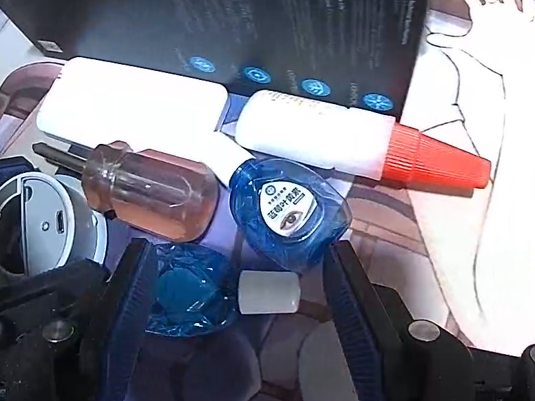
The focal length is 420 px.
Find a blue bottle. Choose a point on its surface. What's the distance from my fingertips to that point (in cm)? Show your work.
Where the fingertips would meet: pixel (243, 263), depth ~ 12.9 cm
Blue bottle: pixel (287, 211), depth ~ 12.4 cm
Forward = object depth - fingertip depth = 12.4 - 12.9 = -0.5 cm
Right of the fingertips ~ 1.3 cm
Down from the fingertips ~ -1.7 cm
Straight-line distance = sqrt(forward**2 + right**2 + down**2) = sqrt((-0.5)**2 + 1.3**2 + (-1.7)**2) = 2.2 cm
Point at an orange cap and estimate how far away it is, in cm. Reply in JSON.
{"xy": [413, 158], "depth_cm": 12.3}
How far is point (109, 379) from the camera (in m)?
0.071
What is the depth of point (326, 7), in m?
0.101
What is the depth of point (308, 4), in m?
0.102
